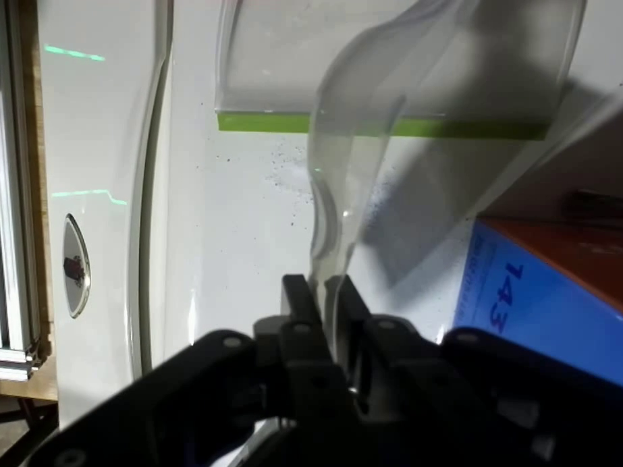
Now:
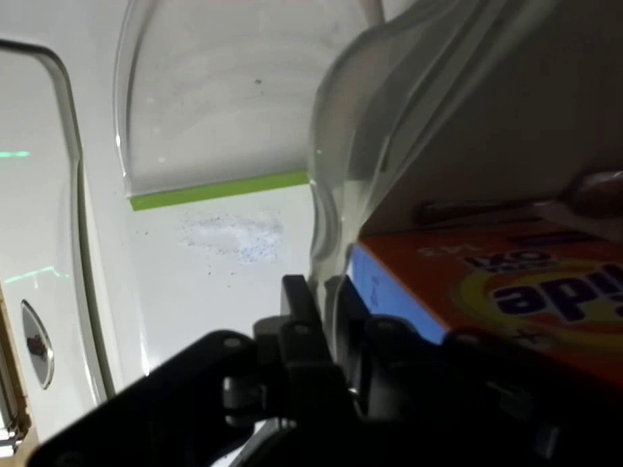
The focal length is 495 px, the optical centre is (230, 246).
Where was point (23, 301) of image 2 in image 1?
[68, 215]
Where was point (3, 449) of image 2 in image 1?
[17, 372]
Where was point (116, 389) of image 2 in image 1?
[151, 335]
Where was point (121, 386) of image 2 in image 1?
[158, 333]
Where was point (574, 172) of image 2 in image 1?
out of view
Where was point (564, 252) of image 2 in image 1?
out of view
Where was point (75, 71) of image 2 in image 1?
out of view
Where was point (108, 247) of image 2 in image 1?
[179, 169]
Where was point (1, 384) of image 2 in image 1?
[27, 303]
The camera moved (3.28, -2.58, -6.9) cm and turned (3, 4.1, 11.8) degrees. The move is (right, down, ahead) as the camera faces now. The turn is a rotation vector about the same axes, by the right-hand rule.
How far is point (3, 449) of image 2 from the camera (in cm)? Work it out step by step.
Match in image 1: (17, 372)
Lens distortion: small
Corrected for the turn = (17, 372) rotated by (-3, -4.1, -11.8) degrees = (5, 451)
Parallax in x = 5 - 3 = 2 px, too small to triangulate
Depth ≈ 56.0 cm
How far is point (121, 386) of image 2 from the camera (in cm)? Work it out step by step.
Match in image 1: (158, 333)
Lens distortion: small
Corrected for the turn = (158, 333) rotated by (-3, -4.1, -11.8) degrees = (143, 378)
Parallax in x = 143 - 121 = 22 px
Pixels from centre = 143 - 230 = -87 px
Depth = (focal length * move right - pixels from centre * move ahead) / parallax = (495 * 3.28 - (-87) * (-6.9)) / 22 = (1623.6 - 600.3) / 22 = 1023.3 / 22 = 46.5 cm
